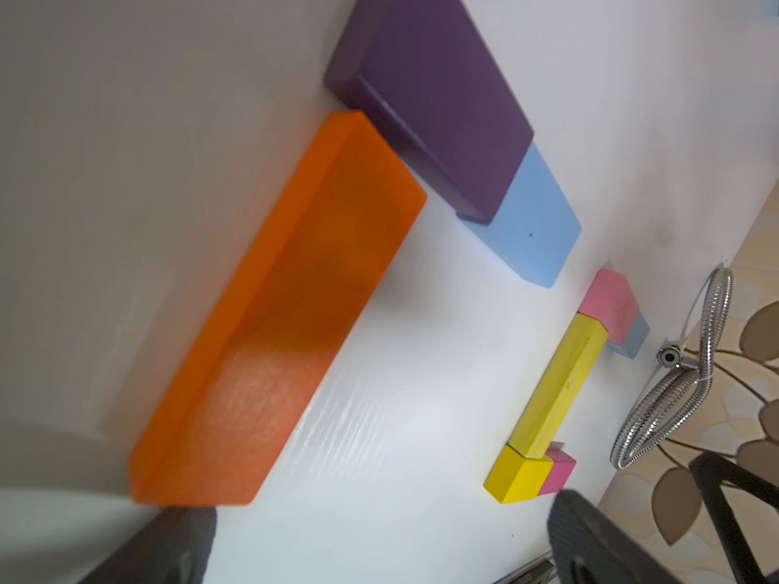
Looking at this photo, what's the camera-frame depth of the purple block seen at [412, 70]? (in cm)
7
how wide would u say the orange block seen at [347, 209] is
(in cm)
3
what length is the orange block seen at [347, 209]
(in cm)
9
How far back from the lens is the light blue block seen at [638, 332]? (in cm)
26
